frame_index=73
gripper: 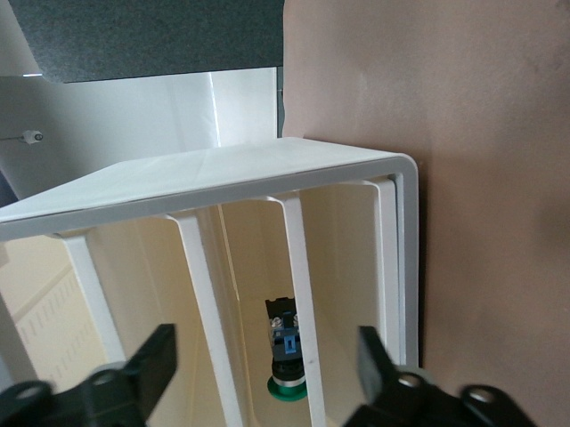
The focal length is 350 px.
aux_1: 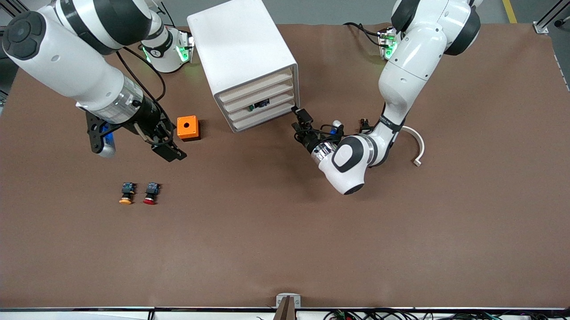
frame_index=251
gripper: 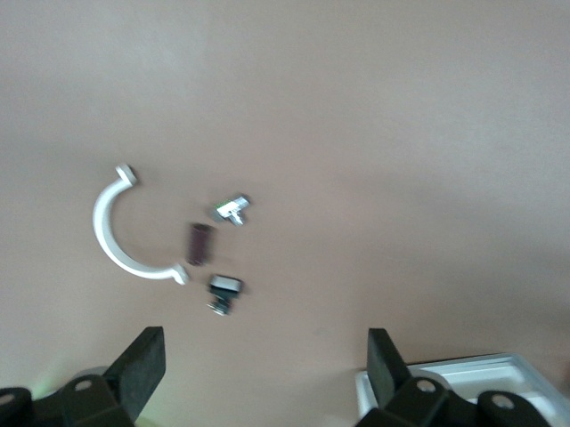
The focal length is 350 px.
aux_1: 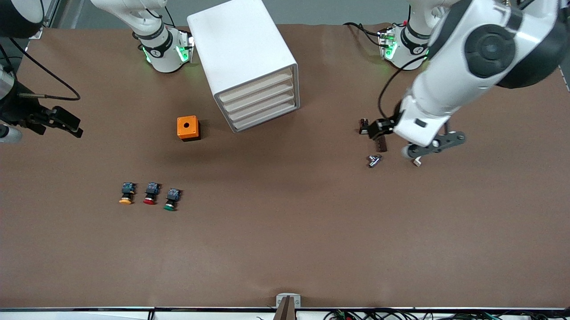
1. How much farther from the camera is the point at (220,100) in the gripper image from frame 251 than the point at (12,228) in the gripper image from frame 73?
29.9 centimetres
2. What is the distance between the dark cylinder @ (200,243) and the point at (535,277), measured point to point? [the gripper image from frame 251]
54.9 centimetres
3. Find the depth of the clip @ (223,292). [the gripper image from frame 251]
53.9 centimetres
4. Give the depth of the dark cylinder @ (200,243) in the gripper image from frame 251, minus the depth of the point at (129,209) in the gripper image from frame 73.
32.7 centimetres
